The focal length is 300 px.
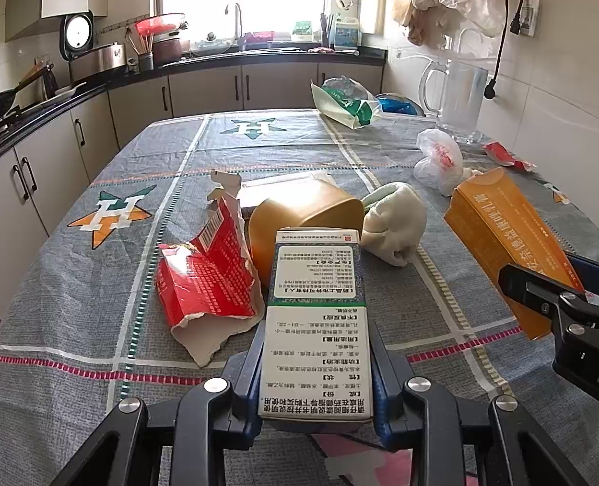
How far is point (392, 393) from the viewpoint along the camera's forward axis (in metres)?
0.073

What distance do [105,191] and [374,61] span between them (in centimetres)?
141.7

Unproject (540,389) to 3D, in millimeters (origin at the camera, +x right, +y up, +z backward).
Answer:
(145, -89, -116)

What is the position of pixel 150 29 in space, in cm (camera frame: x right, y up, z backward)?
(-90.0, 126.1, -122.7)

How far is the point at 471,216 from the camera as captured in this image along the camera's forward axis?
15.4 cm

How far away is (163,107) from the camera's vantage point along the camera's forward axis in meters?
1.271

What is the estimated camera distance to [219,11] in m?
1.414

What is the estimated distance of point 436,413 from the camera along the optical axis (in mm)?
61

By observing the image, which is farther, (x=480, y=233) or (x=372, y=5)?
(x=372, y=5)

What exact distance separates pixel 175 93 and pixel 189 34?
0.672 m

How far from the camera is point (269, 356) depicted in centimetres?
8.8

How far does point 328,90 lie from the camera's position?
48.6 cm

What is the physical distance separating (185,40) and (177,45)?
188 mm

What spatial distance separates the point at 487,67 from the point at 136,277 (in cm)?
90.9

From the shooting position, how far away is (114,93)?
3.810ft

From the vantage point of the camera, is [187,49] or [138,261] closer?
[138,261]

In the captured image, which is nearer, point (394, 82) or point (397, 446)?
point (397, 446)

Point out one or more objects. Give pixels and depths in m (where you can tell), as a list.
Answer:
- crumpled white cloth [392, 225]: 0.181 m
- yellow tub [291, 220]
- torn red carton [205, 283]: 0.173 m
